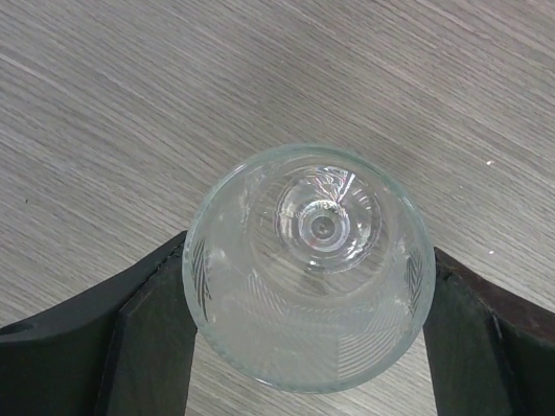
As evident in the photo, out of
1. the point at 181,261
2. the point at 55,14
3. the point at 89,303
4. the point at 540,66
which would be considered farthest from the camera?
the point at 55,14

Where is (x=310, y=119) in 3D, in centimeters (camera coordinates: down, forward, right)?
(-4.5, 22.9, 1.8)

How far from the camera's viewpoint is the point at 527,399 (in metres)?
0.06

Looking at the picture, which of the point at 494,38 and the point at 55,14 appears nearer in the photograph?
the point at 494,38

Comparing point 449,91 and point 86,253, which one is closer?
point 449,91

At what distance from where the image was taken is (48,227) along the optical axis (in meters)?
0.26

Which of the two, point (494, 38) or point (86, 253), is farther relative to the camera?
point (86, 253)

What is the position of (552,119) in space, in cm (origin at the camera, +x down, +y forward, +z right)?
(-4.4, 20.9, 13.6)

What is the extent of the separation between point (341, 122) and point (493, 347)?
0.548 ft

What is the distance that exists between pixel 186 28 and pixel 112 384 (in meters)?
0.20

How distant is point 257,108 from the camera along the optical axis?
0.763 feet

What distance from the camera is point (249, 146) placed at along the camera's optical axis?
23.5 centimetres

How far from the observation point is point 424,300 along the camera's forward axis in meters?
0.12

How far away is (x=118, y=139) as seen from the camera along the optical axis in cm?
24.6

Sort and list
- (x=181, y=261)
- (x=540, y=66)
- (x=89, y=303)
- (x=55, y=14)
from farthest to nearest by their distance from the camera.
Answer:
1. (x=55, y=14)
2. (x=540, y=66)
3. (x=181, y=261)
4. (x=89, y=303)

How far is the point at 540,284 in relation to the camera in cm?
21.7

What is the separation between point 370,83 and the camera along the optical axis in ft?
0.73

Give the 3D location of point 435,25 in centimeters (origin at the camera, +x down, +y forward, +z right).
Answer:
(-9.0, 21.4, 7.8)

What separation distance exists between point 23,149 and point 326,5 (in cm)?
17.8

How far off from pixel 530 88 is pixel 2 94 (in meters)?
0.27

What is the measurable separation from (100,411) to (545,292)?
219mm

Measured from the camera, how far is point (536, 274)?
0.713ft

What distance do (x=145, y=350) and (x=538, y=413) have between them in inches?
2.65
